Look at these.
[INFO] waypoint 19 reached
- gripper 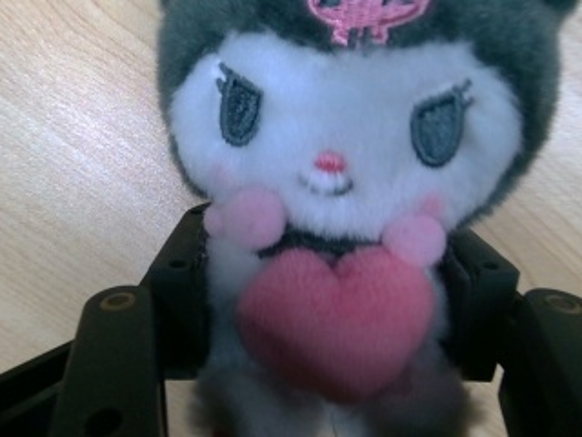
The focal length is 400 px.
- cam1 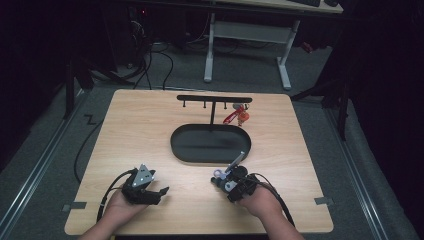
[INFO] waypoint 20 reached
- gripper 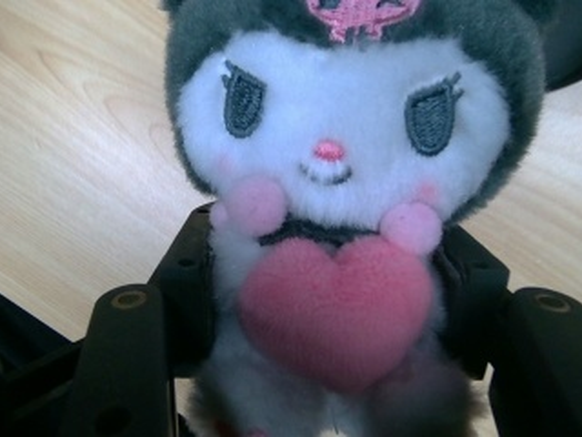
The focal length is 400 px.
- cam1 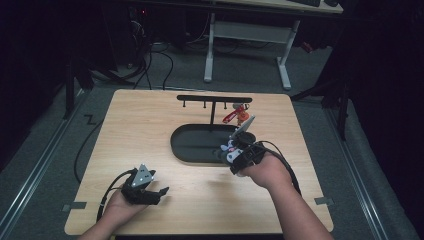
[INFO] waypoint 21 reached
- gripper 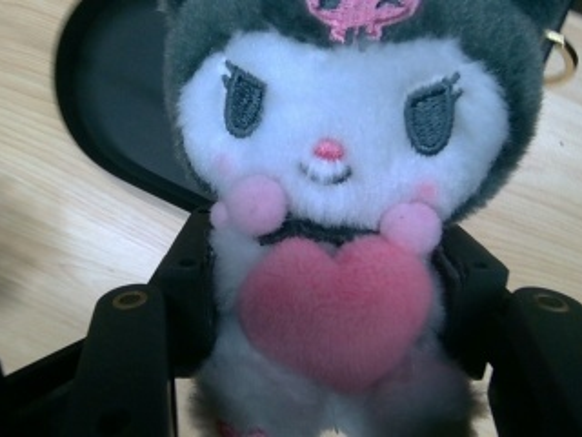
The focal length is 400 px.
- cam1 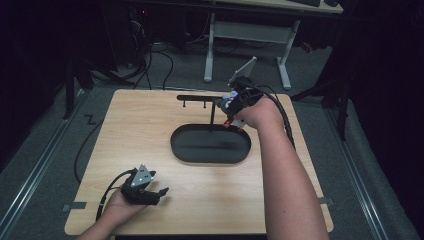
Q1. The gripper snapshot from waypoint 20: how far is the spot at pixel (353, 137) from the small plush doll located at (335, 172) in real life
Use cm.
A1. 0.7

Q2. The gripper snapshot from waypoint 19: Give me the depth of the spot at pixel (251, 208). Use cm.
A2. 6.9

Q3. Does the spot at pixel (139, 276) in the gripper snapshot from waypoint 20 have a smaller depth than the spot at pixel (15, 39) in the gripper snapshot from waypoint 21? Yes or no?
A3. yes

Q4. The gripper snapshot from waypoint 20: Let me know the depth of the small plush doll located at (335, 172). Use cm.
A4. 6.9

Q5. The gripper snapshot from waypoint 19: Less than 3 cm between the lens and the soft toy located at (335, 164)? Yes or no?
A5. no

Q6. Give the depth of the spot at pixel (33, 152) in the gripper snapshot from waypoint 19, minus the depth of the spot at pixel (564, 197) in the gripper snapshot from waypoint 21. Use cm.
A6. -19.1

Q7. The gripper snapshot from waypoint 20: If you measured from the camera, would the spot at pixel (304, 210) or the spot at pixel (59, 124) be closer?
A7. spot at pixel (304, 210)

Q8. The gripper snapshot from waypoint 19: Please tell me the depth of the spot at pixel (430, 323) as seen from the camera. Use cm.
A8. 7.5

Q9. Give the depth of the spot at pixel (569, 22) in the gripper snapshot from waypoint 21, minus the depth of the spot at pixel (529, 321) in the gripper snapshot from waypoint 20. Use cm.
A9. 22.5

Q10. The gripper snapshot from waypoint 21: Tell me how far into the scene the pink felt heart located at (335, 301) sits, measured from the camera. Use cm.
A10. 6.8

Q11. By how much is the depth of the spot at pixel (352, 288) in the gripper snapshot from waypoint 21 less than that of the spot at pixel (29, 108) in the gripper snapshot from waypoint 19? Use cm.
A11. 4.0

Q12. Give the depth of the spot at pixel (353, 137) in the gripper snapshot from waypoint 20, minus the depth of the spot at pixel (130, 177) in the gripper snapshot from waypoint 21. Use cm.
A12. -23.8

